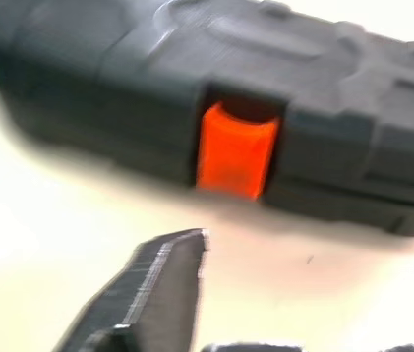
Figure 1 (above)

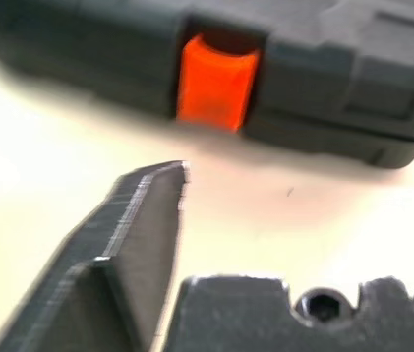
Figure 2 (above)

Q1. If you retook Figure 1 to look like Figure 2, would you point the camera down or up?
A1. down

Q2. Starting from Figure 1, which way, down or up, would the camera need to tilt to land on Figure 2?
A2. down

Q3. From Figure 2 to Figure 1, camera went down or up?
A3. up

